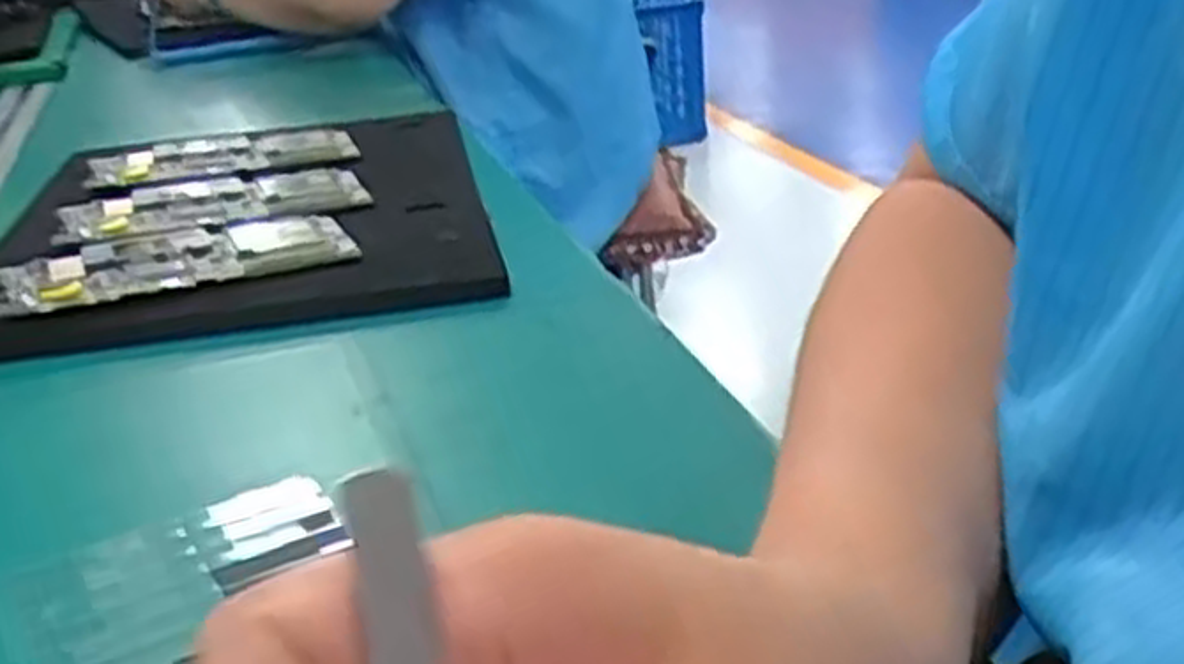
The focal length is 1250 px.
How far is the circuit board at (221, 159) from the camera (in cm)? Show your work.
Edge pixels: (88, 170), (351, 139)
Physical span ≈ 16.1 cm
Apparent span = √((351 − 88)² + (170 − 139)²) = 265 px
Distance from the camera = focal length × physical span ÷ apparent span = 1250 × 16.1 ÷ 265 = 75.9 cm
